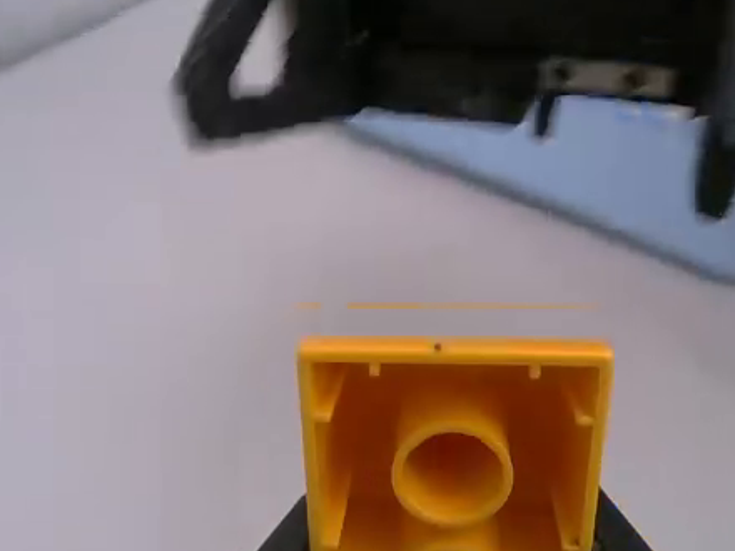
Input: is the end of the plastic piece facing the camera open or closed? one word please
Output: open
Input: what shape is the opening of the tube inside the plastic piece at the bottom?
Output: round, like a circle
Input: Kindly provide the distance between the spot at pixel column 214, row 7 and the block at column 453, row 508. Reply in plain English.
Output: About 107 mm.
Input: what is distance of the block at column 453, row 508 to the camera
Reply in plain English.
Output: I'd estimate 70 mm.
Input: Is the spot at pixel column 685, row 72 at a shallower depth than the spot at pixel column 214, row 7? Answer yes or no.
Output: no
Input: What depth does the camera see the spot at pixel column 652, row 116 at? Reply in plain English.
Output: It's 674 mm away.
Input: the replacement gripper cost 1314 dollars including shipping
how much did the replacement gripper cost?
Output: 1314 dollars
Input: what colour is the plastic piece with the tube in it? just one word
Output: orange
